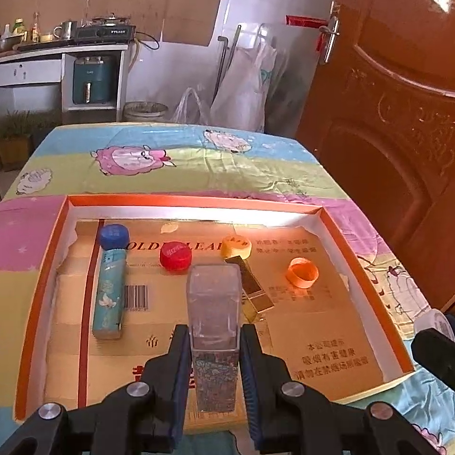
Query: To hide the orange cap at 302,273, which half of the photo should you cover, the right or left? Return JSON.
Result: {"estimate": "right"}
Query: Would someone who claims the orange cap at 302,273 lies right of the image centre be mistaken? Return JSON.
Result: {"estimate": "no"}
